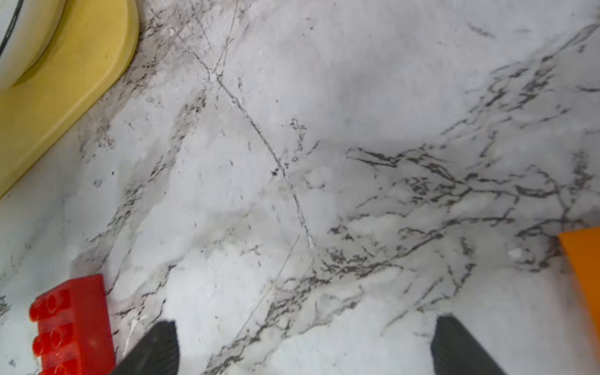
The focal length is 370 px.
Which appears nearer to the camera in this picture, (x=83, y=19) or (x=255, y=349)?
(x=255, y=349)

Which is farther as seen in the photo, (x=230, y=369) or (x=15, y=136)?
(x=15, y=136)

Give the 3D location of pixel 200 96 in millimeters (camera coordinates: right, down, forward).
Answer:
(-52, -45, 191)

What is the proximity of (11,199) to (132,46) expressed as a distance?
153 millimetres

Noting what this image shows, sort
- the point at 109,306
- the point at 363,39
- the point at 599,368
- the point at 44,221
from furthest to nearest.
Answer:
1. the point at 44,221
2. the point at 109,306
3. the point at 363,39
4. the point at 599,368

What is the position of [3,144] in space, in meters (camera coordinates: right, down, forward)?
(-0.221, -0.031, 0.276)

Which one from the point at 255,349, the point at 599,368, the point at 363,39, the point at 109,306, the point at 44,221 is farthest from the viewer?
the point at 44,221

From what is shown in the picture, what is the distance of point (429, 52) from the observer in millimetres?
138

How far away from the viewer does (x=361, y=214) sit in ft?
0.49

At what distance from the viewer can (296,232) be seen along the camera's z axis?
0.16 meters

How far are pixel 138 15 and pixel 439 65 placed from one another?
18.0 cm

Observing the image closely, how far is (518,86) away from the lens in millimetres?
125

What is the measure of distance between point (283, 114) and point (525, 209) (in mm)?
100

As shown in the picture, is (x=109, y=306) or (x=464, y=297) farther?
(x=109, y=306)

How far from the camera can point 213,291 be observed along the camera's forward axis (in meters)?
0.18

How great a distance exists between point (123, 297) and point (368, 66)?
0.567 ft

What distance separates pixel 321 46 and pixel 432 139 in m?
0.06

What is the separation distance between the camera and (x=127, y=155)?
216mm

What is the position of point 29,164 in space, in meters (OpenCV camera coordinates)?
(-0.183, -0.016, 0.252)

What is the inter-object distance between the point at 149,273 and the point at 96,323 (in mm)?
37

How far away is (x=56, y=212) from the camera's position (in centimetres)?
24.5

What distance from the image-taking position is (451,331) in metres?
0.09

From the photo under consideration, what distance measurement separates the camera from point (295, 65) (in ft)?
0.54
